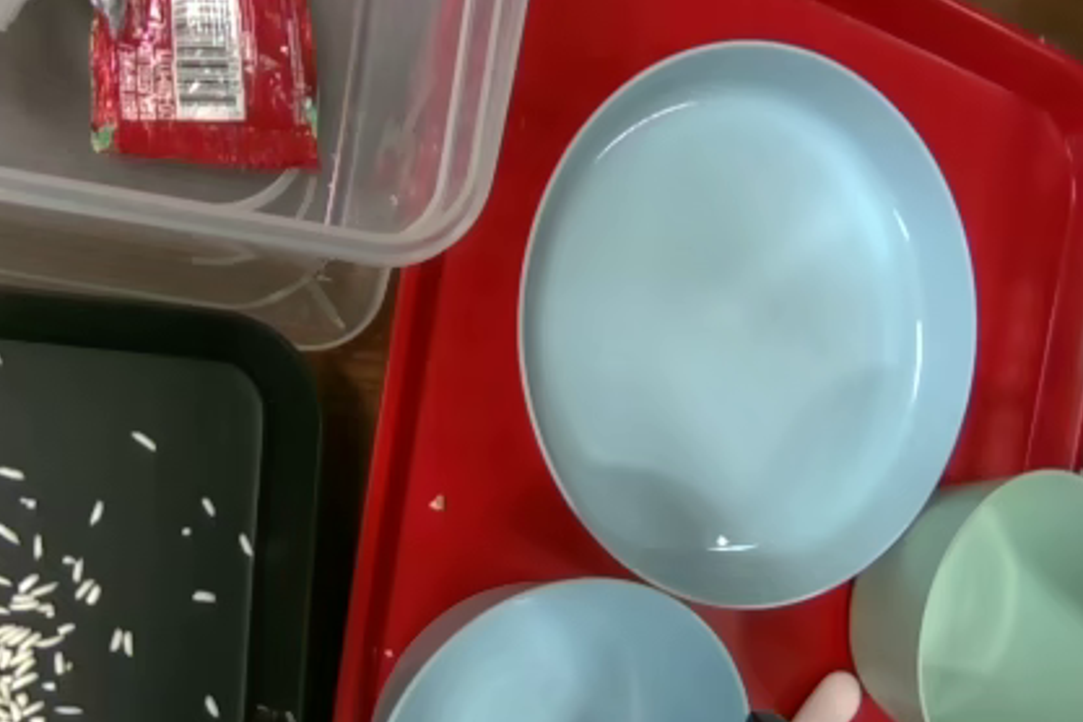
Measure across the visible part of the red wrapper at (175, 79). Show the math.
Physical span ≈ 5.3 cm
Opposite edges: (94, 79), (312, 79)
Apparent span = 312 − 94 = 218 px
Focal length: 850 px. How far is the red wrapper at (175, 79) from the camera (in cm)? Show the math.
Distance from the camera = focal length × physical span / apparent span = 850 × 5.3 / 218 = 20.7 cm
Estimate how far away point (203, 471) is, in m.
0.23
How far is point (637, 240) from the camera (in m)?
0.28
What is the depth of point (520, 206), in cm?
26.3
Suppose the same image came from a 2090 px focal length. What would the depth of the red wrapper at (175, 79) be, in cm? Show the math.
Distance from the camera = focal length × physical span / apparent span = 2090 × 5.3 / 218 = 50.8 cm
